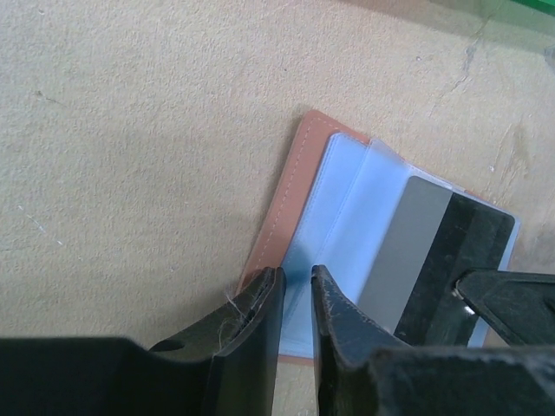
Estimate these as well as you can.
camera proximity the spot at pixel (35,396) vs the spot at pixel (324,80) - The spot at pixel (35,396)
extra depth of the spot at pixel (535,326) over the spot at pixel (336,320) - 60 millimetres
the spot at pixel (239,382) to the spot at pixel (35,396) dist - 46 millimetres
